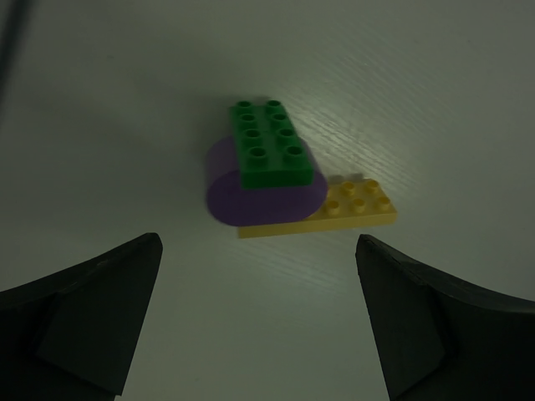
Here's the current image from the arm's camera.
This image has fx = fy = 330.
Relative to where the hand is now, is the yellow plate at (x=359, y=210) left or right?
Pretty sure it's right.
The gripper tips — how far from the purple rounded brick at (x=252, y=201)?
0.8 in, roughly.
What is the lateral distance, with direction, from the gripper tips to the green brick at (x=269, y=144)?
Estimate: 0.2 in to the right.
